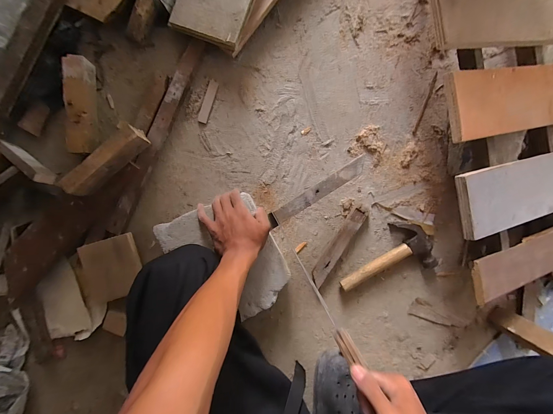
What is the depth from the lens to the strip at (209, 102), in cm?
53.1
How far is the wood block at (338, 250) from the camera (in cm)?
53.7
